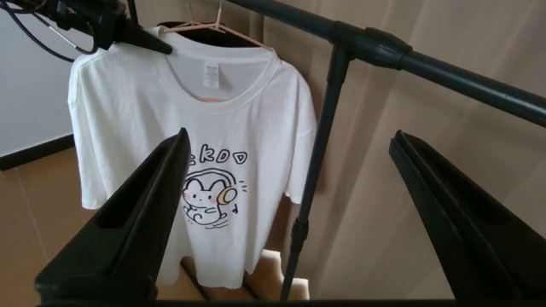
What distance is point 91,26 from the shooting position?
1.410ft

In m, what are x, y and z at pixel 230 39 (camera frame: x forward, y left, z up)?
(0.582, 0.090, 0.245)

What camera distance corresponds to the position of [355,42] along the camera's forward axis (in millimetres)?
285

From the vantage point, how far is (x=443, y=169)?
118mm

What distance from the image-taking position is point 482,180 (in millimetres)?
469

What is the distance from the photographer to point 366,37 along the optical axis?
0.276m

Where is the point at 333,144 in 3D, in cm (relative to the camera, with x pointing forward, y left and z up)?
(67.8, -14.8, 2.5)

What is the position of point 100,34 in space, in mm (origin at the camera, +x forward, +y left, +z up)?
(440, 281, 196)

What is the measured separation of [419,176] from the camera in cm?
12.2

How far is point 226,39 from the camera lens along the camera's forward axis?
0.579 m

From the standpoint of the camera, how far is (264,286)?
1196 millimetres

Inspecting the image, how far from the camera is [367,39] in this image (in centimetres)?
27.6
